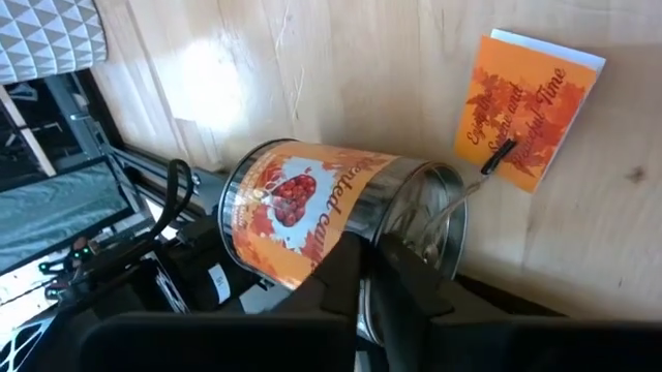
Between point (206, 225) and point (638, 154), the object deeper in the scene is point (206, 225).
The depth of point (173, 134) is 13 in.
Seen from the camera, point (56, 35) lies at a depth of 13 in.
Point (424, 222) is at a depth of 5 in.
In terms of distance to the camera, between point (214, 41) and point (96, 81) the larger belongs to point (96, 81).
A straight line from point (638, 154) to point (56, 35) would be 18 in long.
